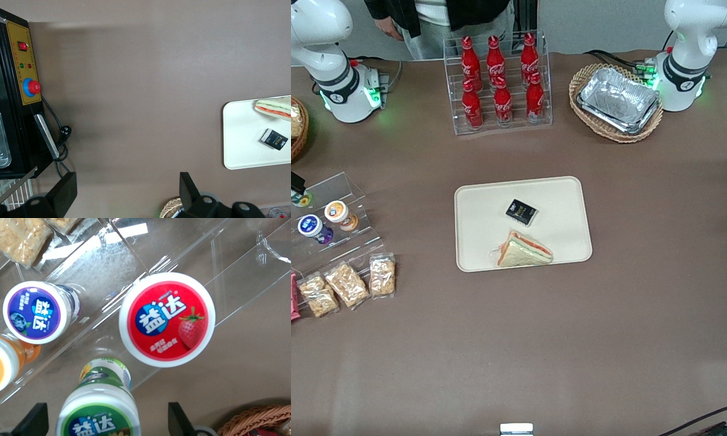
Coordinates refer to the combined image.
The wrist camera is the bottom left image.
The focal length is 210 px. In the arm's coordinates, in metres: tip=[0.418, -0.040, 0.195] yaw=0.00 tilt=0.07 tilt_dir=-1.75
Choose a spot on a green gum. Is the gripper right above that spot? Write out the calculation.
Green gum: at (99, 427)
Going straight down, the gripper lands at: (109, 404)
Offset right in the image ≈ -0.004 m
Offset up in the image ≈ 0.000 m
Image right, in the arm's axes = (cos(yaw), sin(yaw)) = (cos(0.00), sin(0.00)) = (1.000, 0.000)
Image up, in the arm's axes = (-sin(yaw), cos(yaw)) = (0.000, 1.000)
Move = offset right × image right + offset up × image up = -0.004 × (1.000, 0.000) + 0.000 × (0.000, 1.000) = (-0.004, 0.000) m
New position = tip + move = (0.418, -0.040) + (-0.004, 0.000) = (0.414, -0.040) m
Distance to move = √((-0.004)² + 0.000²) = 0.004 m
Lined up (within 0.02 m)? 0.004 < 0.02, so yes
